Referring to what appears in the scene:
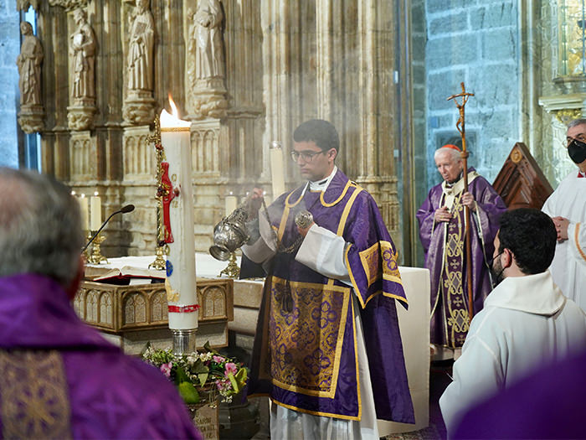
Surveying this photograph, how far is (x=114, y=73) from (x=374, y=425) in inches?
315

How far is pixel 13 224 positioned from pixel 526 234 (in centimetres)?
158

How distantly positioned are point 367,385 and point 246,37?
5354mm

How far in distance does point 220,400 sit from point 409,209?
6.05m

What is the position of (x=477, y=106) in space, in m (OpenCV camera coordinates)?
(2.01, -1.23, 9.01)

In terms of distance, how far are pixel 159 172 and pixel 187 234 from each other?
0.20 m

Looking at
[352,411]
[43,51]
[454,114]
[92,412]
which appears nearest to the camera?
[92,412]

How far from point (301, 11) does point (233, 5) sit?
0.88 metres

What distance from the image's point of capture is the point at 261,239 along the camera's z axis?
127 inches

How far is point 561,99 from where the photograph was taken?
7.78 metres

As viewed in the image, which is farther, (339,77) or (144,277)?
(339,77)

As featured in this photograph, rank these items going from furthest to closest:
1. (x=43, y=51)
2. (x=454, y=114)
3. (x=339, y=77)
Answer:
1. (x=43, y=51)
2. (x=454, y=114)
3. (x=339, y=77)

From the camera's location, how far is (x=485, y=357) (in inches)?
84.0

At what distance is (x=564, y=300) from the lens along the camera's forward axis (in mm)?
2238

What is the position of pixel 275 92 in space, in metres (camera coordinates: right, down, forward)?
(-0.16, -1.13, 7.37)

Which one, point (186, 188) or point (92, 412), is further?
point (186, 188)

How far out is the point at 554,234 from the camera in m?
2.33

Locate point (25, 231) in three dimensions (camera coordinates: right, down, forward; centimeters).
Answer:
(-35, 2, 107)

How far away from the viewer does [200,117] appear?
8383 mm

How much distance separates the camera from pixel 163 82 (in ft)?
30.8

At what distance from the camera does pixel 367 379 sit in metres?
3.31

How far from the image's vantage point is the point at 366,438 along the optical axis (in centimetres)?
333

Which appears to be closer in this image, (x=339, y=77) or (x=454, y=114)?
(x=339, y=77)
